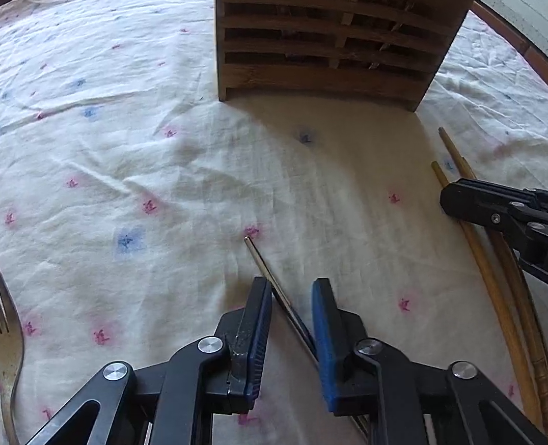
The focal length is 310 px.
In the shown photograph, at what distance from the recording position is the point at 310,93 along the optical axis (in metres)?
0.194

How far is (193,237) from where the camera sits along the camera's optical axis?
137 mm

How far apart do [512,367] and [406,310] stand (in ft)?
0.250

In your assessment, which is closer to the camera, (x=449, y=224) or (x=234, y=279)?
(x=234, y=279)

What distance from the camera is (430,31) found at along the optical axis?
14.5 cm

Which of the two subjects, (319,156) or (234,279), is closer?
(234,279)

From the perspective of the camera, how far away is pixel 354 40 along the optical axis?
0.509 feet

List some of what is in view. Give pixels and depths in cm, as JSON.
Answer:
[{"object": "bench", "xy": [99, 118], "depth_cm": 16.6}, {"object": "metal chopstick", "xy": [263, 263], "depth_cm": 13.5}]

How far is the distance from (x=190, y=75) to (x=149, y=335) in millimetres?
165

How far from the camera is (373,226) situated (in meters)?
0.150

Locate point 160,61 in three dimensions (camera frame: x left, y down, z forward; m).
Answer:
(0.085, -0.117, 0.198)

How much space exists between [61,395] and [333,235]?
0.144 m

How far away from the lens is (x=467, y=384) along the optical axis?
0.056m

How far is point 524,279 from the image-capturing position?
137 mm

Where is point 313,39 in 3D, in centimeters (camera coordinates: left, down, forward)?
(-2.1, -10.2, 15.3)

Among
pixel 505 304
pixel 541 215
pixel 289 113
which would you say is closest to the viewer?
pixel 541 215

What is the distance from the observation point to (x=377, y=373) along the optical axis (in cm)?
6.7

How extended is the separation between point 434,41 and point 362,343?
0.582ft
